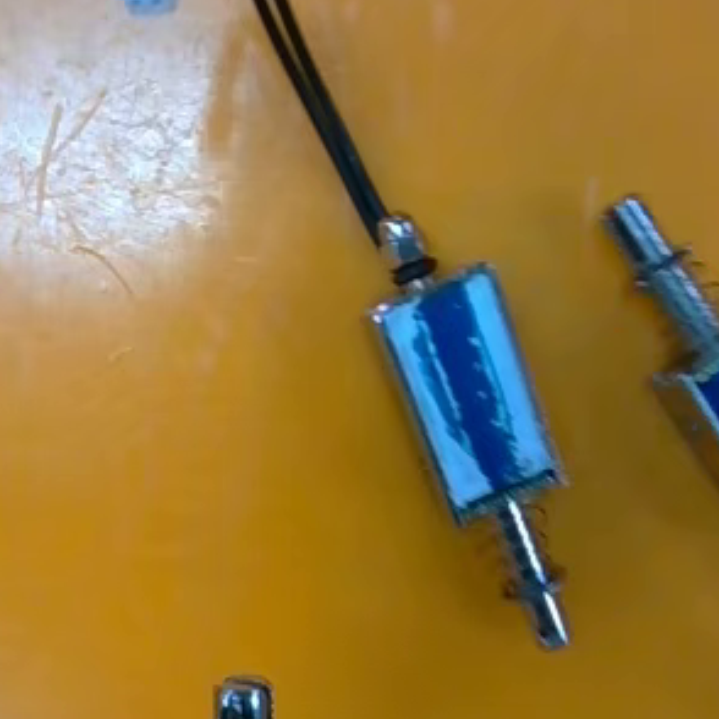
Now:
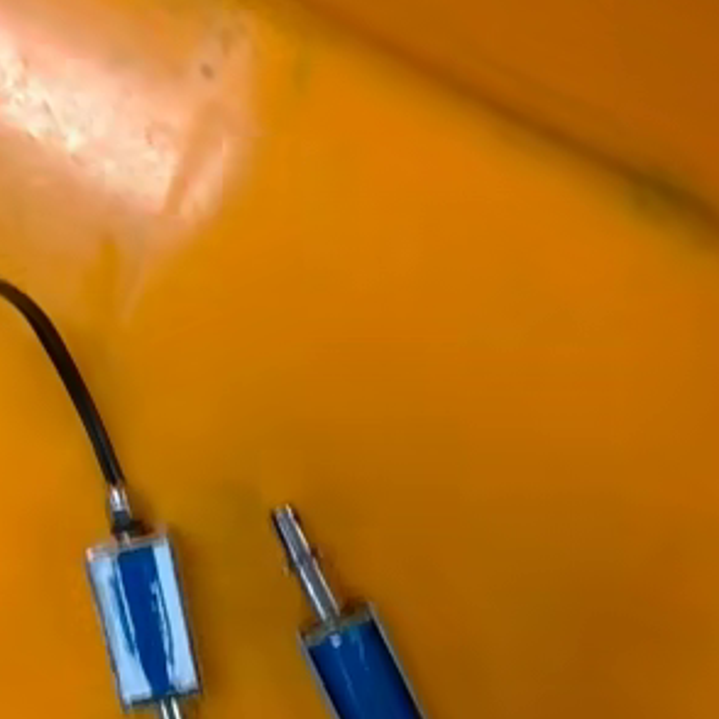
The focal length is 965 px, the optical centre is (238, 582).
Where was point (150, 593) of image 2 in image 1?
[471, 349]
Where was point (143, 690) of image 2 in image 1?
[479, 487]
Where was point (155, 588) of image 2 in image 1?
[476, 341]
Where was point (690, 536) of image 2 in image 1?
out of view
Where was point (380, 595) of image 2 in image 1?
out of view
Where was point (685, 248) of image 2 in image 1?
out of view
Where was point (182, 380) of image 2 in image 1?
[447, 53]
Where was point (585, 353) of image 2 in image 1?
out of view
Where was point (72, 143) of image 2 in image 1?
out of view
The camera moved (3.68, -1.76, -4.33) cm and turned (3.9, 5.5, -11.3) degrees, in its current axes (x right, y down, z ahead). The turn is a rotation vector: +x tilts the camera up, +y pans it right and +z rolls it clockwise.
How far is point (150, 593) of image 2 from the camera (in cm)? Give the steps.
Match in image 1: (471, 349)
Lens distortion: small
With the camera's turn undone = (471, 349) rotated by (-3.9, -5.5, 11.3) degrees = (406, 460)
Shift in x = 406 - 150 = 256 px
Pixels from centre = 406 - 238 = 168 px
Depth = (focal length · move right - pixels from centre · move ahead) / shift = (965 · 3.68 - 168 · (-4.33)) / 256 = (3551.2 - (-727.44)) / 256 = 4278.64 / 256 = 16.7 cm
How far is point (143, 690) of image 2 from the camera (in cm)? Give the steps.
Match in image 1: (479, 487)
Lens distortion: small
With the camera's turn undone = (479, 487) rotated by (-3.9, -5.5, 11.3) degrees = (390, 593)
Shift in x = 390 - 143 = 247 px
Pixels from centre = 390 - 238 = 152 px
Depth = (focal length · move right - pixels from centre · move ahead) / shift = (965 · 3.68 - 152 · (-4.33)) / 247 = (3551.2 - (-658.16)) / 247 = 4209.36 / 247 = 17.0 cm
